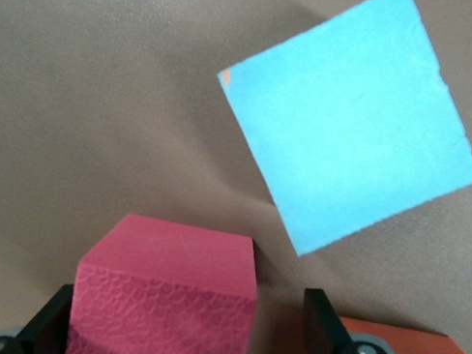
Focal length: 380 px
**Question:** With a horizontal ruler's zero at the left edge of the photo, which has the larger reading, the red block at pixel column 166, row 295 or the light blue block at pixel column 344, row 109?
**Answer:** the light blue block

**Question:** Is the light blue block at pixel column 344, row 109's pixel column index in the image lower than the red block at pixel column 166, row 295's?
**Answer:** no

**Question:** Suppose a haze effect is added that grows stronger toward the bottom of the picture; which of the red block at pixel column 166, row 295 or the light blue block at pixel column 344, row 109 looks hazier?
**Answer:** the red block

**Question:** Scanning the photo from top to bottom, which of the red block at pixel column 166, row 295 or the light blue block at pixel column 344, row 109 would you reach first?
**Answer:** the light blue block

